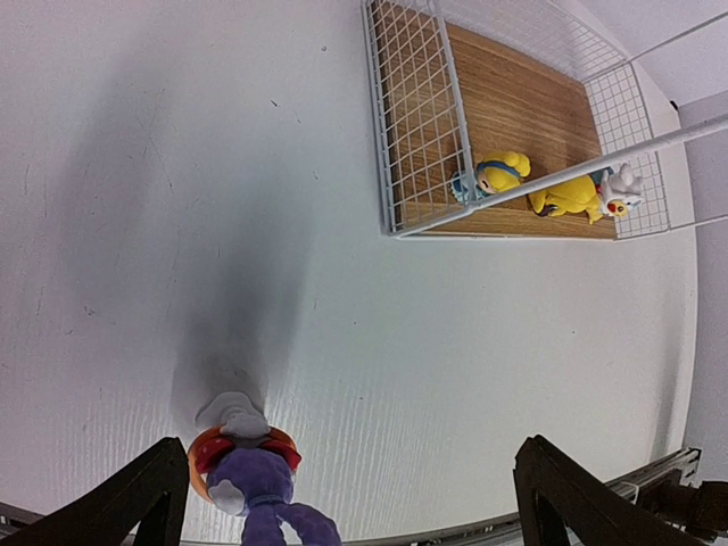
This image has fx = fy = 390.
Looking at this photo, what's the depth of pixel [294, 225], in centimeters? 22.3
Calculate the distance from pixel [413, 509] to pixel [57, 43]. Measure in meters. 0.396
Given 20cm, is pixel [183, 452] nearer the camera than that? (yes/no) yes
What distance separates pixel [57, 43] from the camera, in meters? 0.166
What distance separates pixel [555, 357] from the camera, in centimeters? 31.2
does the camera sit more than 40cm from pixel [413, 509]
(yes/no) no
